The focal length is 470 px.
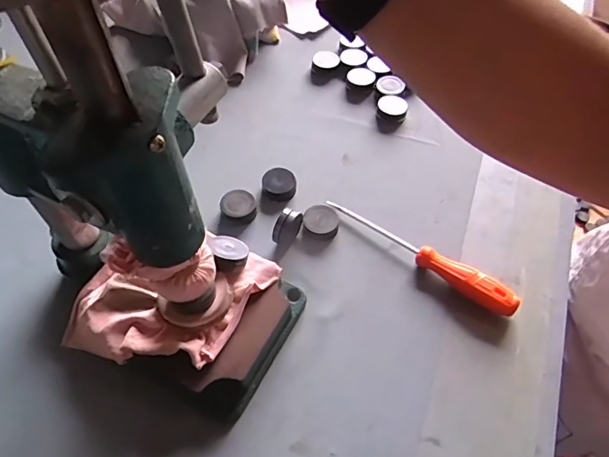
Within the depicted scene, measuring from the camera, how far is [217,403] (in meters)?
0.342

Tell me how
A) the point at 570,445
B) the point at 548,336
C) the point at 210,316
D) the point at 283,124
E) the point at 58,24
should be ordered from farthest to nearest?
1. the point at 570,445
2. the point at 283,124
3. the point at 548,336
4. the point at 210,316
5. the point at 58,24

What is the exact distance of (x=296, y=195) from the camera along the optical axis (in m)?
0.471

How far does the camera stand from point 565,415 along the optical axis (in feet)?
2.320

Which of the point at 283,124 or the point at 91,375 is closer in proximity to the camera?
the point at 91,375

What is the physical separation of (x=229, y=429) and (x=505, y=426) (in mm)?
195

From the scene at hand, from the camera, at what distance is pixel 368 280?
0.406 m

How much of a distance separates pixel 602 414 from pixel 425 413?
49.1cm

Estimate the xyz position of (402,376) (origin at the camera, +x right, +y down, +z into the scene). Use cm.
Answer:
(7.5, 11.4, 36.2)

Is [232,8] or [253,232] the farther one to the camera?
[232,8]

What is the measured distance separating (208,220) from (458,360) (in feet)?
0.831

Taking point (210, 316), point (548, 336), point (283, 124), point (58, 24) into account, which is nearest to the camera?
point (58, 24)

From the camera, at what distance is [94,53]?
7.14 inches

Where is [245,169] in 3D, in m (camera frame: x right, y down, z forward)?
(-0.061, -0.061, 0.491)

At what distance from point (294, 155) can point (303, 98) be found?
0.315 ft

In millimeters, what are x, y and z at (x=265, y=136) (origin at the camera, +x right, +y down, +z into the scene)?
(-43, -102, 524)

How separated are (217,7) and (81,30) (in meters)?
0.425

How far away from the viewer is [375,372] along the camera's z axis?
14.38 inches

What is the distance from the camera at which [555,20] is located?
228 mm

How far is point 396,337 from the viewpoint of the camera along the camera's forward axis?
379 mm

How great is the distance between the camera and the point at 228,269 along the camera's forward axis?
1.180ft

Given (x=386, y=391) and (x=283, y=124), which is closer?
(x=386, y=391)

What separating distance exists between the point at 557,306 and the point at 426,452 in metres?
0.168
